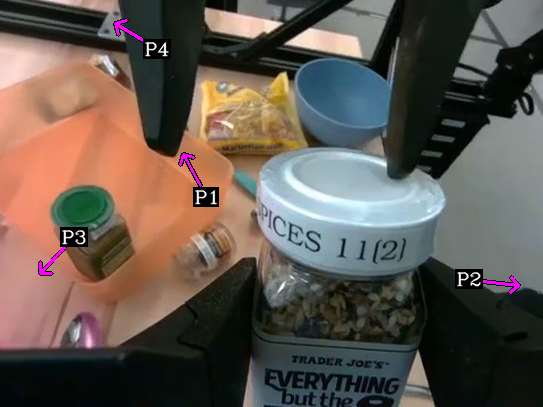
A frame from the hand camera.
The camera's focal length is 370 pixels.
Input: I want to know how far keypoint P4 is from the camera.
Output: around 586 millimeters
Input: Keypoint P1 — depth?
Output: around 455 millimeters
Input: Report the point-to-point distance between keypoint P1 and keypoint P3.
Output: around 194 millimeters
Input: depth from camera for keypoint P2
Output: around 1486 millimeters
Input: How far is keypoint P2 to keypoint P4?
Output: around 1701 millimeters
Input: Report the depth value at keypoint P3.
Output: around 366 millimeters
